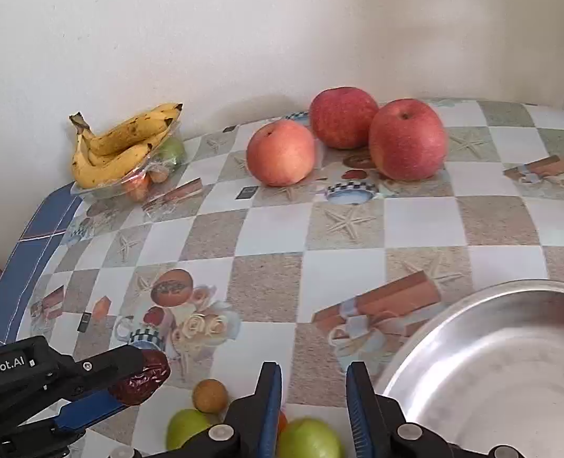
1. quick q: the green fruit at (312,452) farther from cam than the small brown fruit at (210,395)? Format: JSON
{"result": false}
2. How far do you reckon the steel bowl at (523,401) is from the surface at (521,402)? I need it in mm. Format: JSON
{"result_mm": 2}
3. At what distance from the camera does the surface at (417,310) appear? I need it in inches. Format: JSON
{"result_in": 8.2}
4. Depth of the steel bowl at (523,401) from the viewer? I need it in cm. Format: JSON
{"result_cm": 14.2}
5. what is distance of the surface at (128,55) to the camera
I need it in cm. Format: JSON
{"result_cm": 41.3}
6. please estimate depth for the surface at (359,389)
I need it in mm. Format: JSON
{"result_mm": 90}
